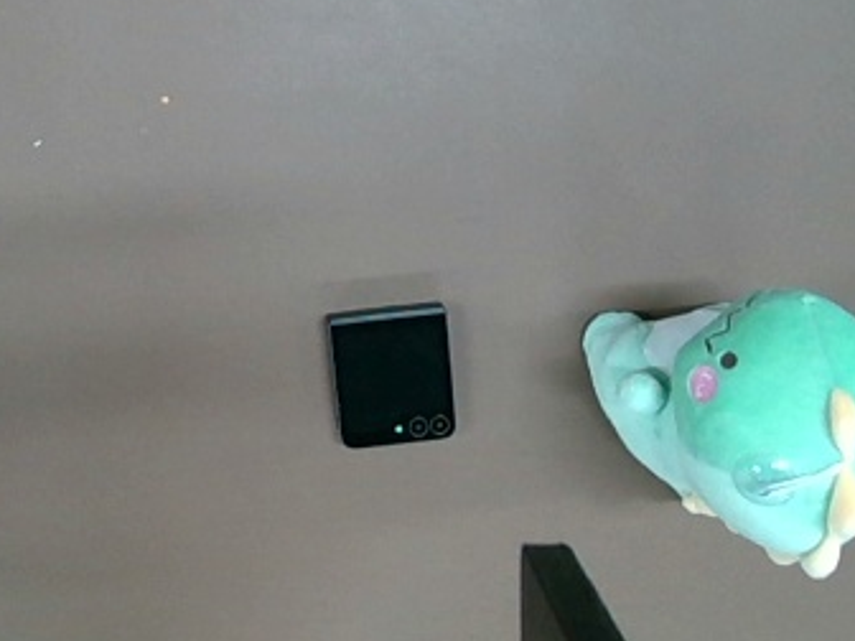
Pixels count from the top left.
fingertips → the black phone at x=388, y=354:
43.7 cm
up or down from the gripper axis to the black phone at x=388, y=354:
down
